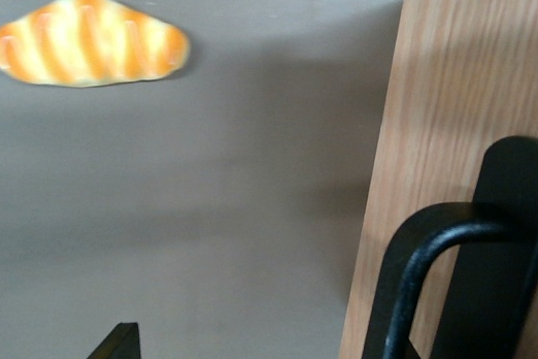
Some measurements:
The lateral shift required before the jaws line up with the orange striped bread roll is 4.9 inches to the left.
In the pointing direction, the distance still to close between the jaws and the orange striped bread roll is 5.4 inches.
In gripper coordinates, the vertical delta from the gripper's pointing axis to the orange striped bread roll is 5.0 inches up.
